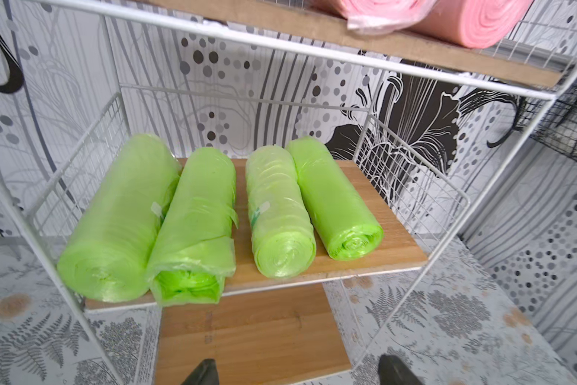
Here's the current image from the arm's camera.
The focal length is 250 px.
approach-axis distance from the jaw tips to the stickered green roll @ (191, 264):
0.06m.
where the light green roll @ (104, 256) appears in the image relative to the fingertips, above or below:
Above.
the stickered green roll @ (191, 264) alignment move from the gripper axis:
0.06m left; 0.00m up.
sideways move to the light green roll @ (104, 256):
0.11m left.
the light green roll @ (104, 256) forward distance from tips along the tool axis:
0.06m.
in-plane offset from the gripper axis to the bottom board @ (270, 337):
0.04m left; 0.25m down.
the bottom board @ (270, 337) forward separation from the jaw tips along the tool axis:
0.23m.
